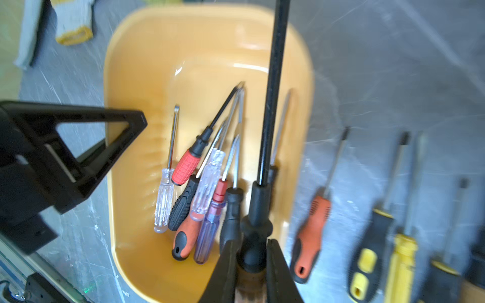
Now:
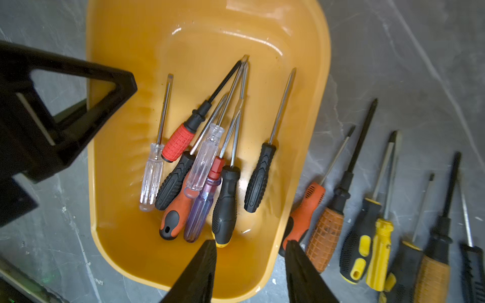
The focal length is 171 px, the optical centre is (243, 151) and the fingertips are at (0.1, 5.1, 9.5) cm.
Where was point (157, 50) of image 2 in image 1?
[165, 86]
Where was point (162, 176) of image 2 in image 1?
[173, 198]
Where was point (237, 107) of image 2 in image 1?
[237, 130]
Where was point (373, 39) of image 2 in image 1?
[373, 33]
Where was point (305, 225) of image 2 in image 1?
[315, 245]
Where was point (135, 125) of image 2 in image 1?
[149, 154]
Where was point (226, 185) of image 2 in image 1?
[230, 207]
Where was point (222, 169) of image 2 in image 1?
[226, 192]
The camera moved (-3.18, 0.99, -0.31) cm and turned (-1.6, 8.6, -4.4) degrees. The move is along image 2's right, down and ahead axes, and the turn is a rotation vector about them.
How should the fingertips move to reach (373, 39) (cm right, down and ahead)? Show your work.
In image 1: (373, 33)
Lens distortion: small
Corrected for the turn = (373, 33) rotated by (1.6, -8.6, 4.4) degrees = (346, 46)
Disparity in x = 346 - 373 = -27 px
Pixels from centre = 346 - 243 = 103 px
Depth = (focal length * move right - pixels from centre * move ahead) / disparity = (171 * (-3.18) - 103 * (-0.31)) / (-27) = (-543.78 - (-31.93)) / (-27) = -511.85 / (-27) = 19.0 cm
Right of the camera ≈ 14.5 cm
Down from the camera ≈ -11.8 cm
Offset = (right, down, depth) - fingertips = (14.5, -11.8, 19.0) - (0.1, 5.1, 9.5) = (14.4, -16.9, 9.5) cm
Between the fingers? no
